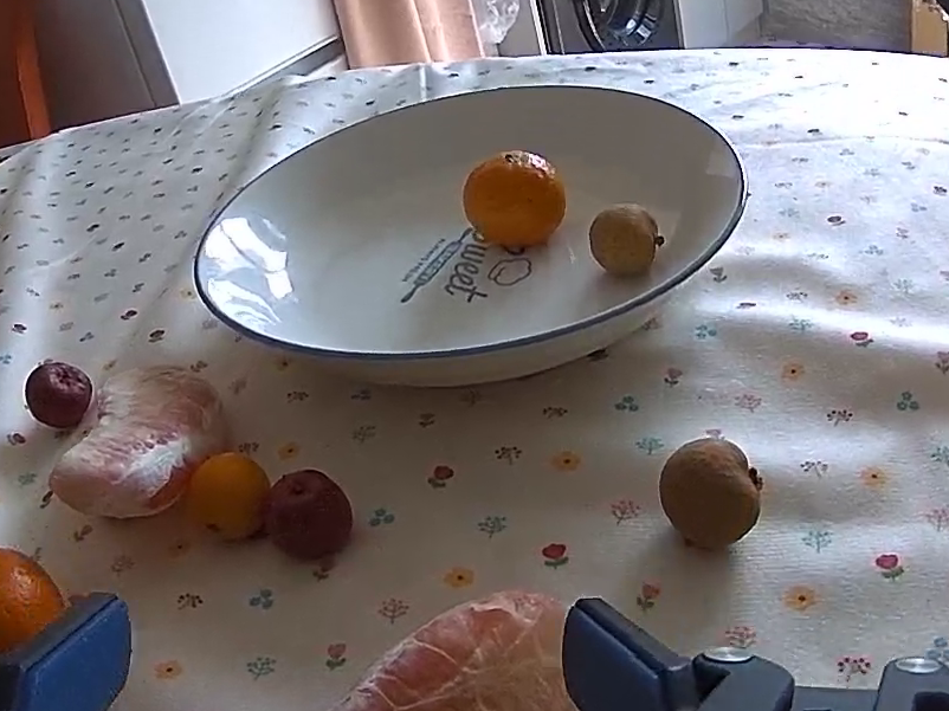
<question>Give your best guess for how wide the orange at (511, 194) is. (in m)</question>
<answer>0.039 meters</answer>
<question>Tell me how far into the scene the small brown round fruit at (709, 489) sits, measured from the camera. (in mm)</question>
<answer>206 millimeters</answer>
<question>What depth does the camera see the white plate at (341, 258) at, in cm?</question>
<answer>36.9 centimeters</answer>
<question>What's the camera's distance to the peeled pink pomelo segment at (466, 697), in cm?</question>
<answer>17.9 centimeters</answer>
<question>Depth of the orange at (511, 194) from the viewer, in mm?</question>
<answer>326 millimeters</answer>
